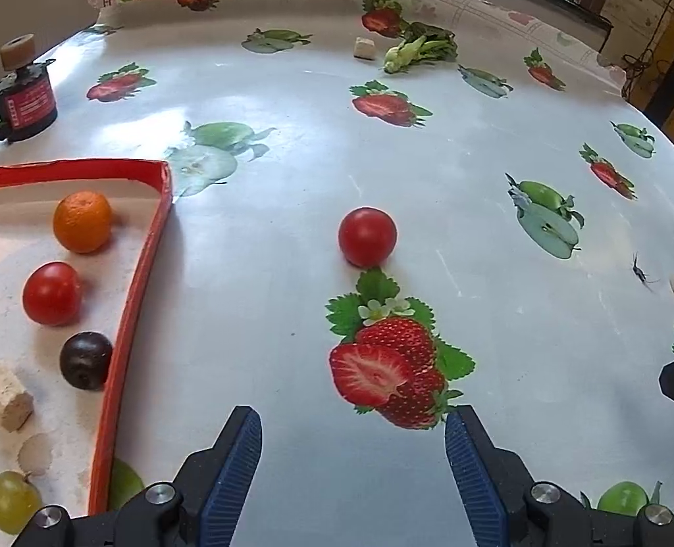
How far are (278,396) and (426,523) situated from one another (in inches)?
3.43

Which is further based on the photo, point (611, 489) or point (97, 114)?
point (97, 114)

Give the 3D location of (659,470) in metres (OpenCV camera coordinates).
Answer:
(0.201, 0.117, 0.169)

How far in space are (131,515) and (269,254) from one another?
0.562ft

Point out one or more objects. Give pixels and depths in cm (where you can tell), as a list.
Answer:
- dark plum [87, 358]: 14.7 cm
- loose red tomato [368, 237]: 21.3 cm
- red tray [135, 298]: 16.7 cm
- red label [26, 104]
- green grape [12, 501]
- bare tablecloth [308, 155]: 28.8 cm

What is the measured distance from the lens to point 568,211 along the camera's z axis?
0.31m

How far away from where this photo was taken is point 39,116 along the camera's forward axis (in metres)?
0.27

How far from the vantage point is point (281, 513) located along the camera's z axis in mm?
142

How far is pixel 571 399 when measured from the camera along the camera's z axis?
7.65 inches

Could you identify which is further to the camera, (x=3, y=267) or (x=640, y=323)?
(x=640, y=323)

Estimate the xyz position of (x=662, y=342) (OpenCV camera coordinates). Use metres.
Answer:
(0.249, 0.047, 0.234)

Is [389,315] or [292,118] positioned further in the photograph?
[292,118]

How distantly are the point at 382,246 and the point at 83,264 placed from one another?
0.17 meters

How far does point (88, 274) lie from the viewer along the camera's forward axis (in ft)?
0.64

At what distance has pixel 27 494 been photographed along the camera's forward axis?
10.8cm

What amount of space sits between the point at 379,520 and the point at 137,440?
0.11m

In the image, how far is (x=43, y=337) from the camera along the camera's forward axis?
16.8cm

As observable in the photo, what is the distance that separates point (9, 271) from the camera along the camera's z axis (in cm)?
18.6
